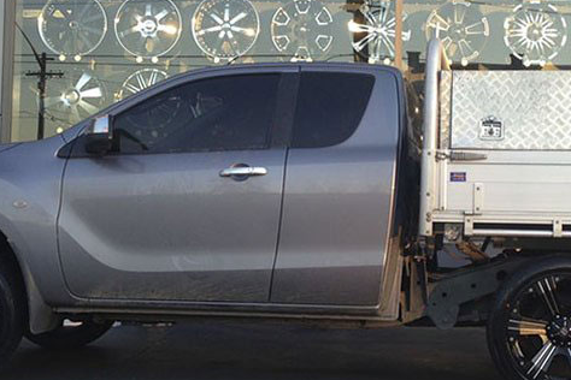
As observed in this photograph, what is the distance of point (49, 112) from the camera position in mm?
11078

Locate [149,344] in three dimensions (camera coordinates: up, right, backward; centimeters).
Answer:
(-120, -104, -841)

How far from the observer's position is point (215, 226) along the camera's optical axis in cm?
614

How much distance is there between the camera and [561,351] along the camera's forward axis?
5.84 metres

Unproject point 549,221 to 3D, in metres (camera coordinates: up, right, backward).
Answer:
(-0.17, 1.41, -5.67)

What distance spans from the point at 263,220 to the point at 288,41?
17.1ft

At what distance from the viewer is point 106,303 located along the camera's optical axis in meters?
6.33

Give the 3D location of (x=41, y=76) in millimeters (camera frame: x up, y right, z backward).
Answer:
(1158, -2472, -11147)

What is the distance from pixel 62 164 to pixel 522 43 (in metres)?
5.85

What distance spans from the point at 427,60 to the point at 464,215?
0.90m

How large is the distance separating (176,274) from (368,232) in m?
1.13

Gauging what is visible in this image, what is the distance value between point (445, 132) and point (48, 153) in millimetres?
2346

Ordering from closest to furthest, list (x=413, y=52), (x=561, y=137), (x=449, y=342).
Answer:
1. (x=561, y=137)
2. (x=449, y=342)
3. (x=413, y=52)

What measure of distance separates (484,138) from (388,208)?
65 centimetres

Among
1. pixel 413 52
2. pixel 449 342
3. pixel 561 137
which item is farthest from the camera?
pixel 413 52

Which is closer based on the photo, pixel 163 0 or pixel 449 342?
pixel 449 342

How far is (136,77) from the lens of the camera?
36.5 ft

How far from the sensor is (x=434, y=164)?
5.79 metres

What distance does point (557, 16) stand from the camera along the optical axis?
1073 centimetres

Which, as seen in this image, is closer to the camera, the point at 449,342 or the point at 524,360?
the point at 524,360

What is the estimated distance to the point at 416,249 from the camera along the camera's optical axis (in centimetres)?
606

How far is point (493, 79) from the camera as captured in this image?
5856mm

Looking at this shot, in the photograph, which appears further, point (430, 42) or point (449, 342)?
point (449, 342)
